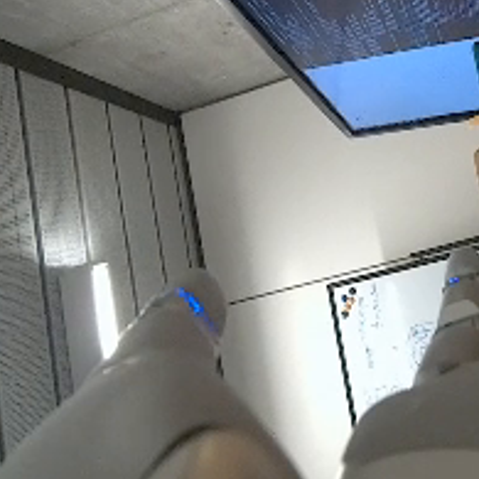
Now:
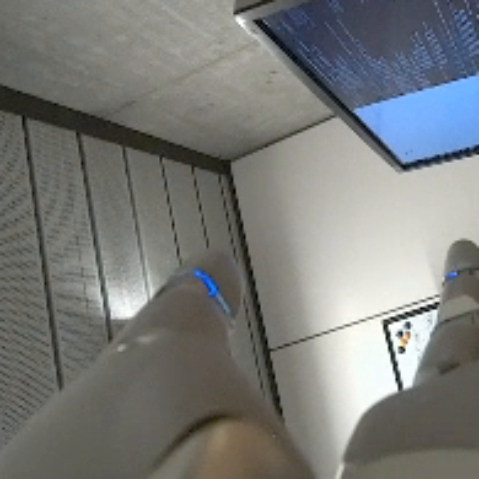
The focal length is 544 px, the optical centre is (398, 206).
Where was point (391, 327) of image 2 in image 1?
[336, 292]
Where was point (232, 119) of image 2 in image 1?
[183, 69]
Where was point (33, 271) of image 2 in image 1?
out of view
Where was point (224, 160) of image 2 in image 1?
[174, 112]
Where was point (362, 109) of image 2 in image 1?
[313, 70]
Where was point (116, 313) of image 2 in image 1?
[52, 270]
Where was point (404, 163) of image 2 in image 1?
[354, 129]
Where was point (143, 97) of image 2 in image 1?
[89, 37]
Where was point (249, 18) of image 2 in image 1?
out of view
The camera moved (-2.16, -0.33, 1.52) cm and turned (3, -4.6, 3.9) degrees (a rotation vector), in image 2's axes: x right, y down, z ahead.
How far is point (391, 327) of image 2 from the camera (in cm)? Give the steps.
In image 1: (336, 292)
Lens distortion: small, but non-square pixels can throw off triangulation
Depth by eye ~ 211.4 cm
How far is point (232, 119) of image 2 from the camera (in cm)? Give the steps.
In image 1: (183, 69)
Lens distortion: small, but non-square pixels can throw off triangulation
Depth by eye ~ 227.0 cm
